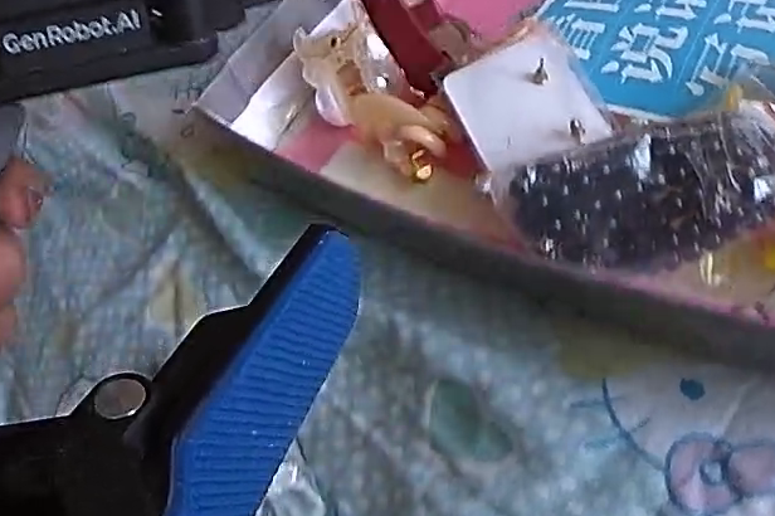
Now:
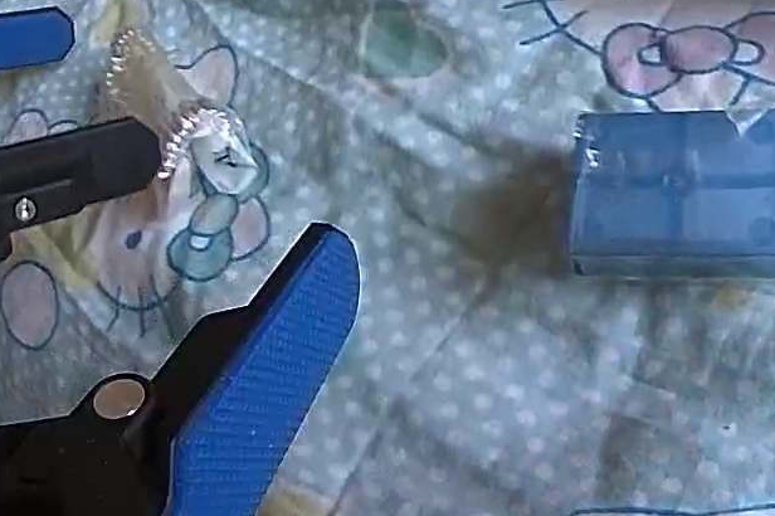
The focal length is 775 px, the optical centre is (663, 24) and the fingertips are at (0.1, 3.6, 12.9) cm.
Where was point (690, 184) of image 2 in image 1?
out of view
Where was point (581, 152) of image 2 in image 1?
out of view
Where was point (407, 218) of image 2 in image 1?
out of view
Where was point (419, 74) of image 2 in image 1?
[486, 460]
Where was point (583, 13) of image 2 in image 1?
[648, 419]
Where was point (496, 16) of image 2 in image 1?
[562, 416]
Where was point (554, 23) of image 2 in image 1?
[618, 428]
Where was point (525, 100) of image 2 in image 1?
[589, 505]
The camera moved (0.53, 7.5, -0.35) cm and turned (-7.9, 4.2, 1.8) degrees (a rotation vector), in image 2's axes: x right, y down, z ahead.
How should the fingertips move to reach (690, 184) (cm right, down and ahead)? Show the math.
In image 1: out of view, so can't triangulate
Depth ≈ 13.9 cm
Right of the camera = (x - centre x) * depth / focal length = (690 - 663) * 13.9 / 775 = 0.5 cm
Down from the camera = (y - centre y) * depth / focal length = (184 - 24) * 13.9 / 775 = 2.9 cm
Offset = (right, down, depth) - fingertips = (0.5, 2.9, 13.9) - (0.1, 3.6, 12.9) = (0.4, -0.7, 1.0) cm
Between the fingers? maybe
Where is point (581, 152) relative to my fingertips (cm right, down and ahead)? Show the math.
In image 1: out of view, so can't triangulate
Depth ≈ 14.7 cm
Right of the camera = (x - centre x) * depth / focal length = (581 - 663) * 14.7 / 775 = -1.6 cm
Down from the camera = (y - centre y) * depth / focal length = (152 - 24) * 14.7 / 775 = 2.4 cm
Offset = (right, down, depth) - fingertips = (-1.6, 2.4, 14.7) - (0.1, 3.6, 12.9) = (-1.7, -1.2, 1.8) cm
Between the fingers? no
